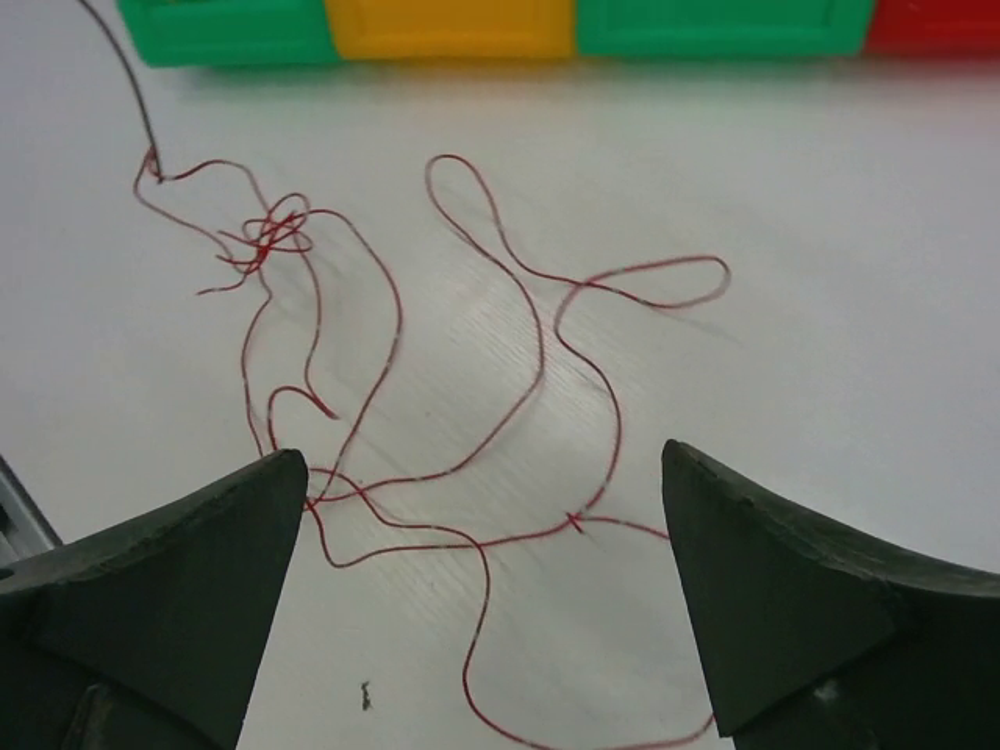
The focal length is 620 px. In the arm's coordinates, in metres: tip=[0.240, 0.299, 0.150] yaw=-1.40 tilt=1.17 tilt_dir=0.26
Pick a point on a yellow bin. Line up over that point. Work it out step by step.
Yellow bin: at (383, 30)
Where the gripper would land: (554, 503)
Offset right in the picture ≈ -0.067 m
Offset up in the picture ≈ 0.223 m
Picture right, in the arm's axes = (cos(yaw), sin(yaw)) = (cos(-1.40), sin(-1.40)) = (0.170, -0.985)
Picture up, in the arm's axes = (-sin(yaw), cos(yaw)) = (0.985, 0.170)
Move = offset right · picture right + offset up · picture up = -0.067 · (0.170, -0.985) + 0.223 · (0.985, 0.170) = (0.208, 0.104) m
Target = tip + move = (0.240, 0.299) + (0.208, 0.104) = (0.448, 0.403) m
Distance to move = √(0.208² + 0.104²) = 0.233 m
Lined up to begin with (within 0.02 m)? 0.233 ≥ 0.02, so no
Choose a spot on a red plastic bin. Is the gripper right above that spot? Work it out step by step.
Red plastic bin: at (908, 27)
Where the gripper would land: (554, 503)
Offset right in the picture ≈ 0.157 m
Offset up in the picture ≈ 0.178 m
Picture right, in the arm's axes = (cos(yaw), sin(yaw)) = (cos(-1.40), sin(-1.40)) = (0.170, -0.985)
Picture up, in the arm's axes = (-sin(yaw), cos(yaw)) = (0.985, 0.170)
Move = offset right · picture right + offset up · picture up = 0.157 · (0.170, -0.985) + 0.178 · (0.985, 0.170) = (0.202, -0.124) m
Target = tip + move = (0.240, 0.299) + (0.202, -0.124) = (0.442, 0.175) m
Distance to move = √(0.202² + (-0.124)²) = 0.237 m
Lined up (within 0.02 m)? 0.237 ≥ 0.02, so no
